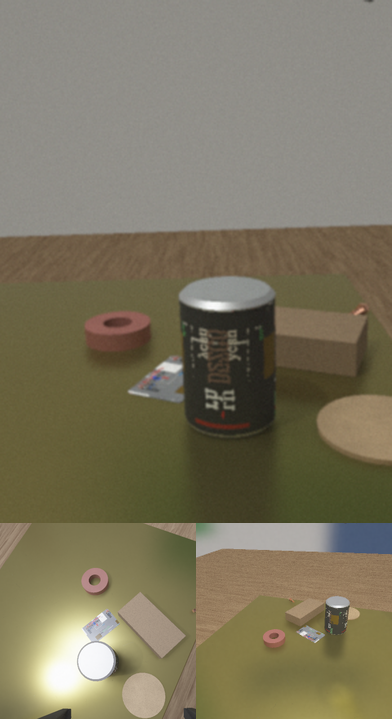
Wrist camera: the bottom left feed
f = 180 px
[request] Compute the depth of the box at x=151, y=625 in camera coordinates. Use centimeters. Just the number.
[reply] 40
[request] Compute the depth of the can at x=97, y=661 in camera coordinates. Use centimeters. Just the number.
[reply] 33
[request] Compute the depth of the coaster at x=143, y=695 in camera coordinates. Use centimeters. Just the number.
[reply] 39
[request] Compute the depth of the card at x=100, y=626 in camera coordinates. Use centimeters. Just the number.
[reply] 45
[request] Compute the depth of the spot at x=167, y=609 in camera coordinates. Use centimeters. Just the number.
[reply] 44
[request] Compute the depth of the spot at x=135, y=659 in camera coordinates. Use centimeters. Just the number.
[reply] 42
